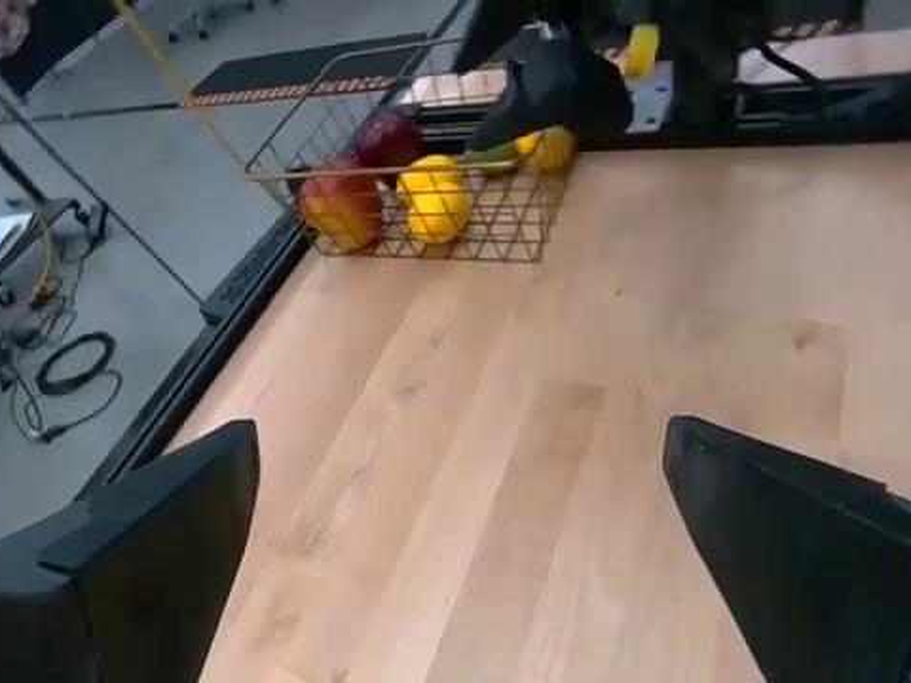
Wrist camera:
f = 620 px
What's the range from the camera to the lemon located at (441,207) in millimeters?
579
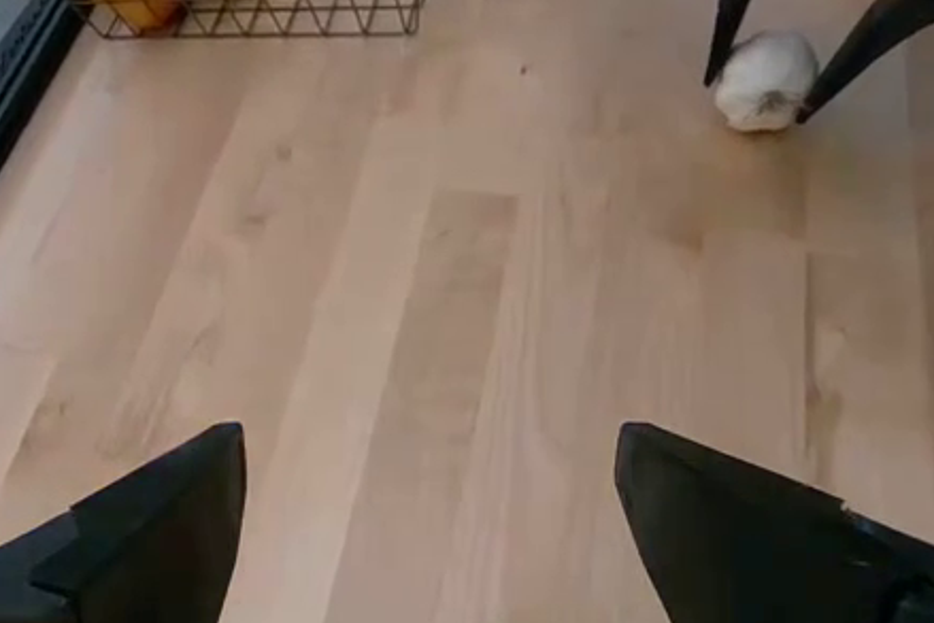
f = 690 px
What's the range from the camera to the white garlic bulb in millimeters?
336
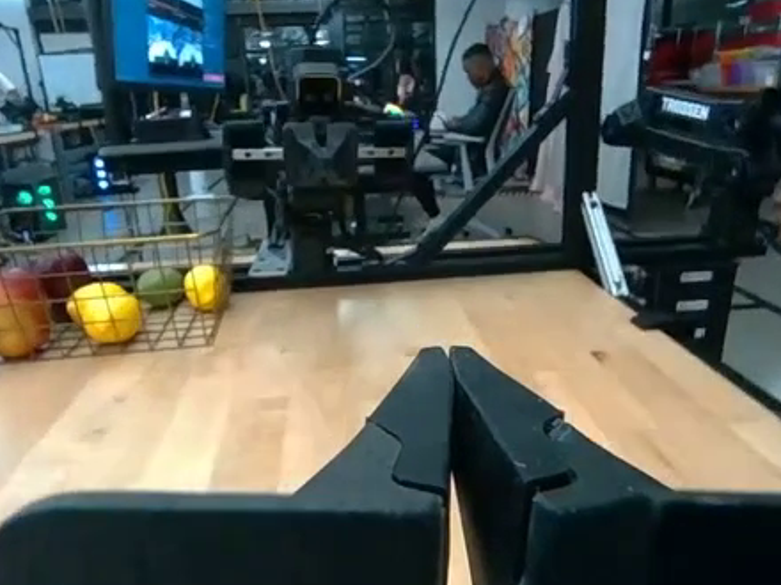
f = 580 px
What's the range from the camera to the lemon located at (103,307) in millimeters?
594
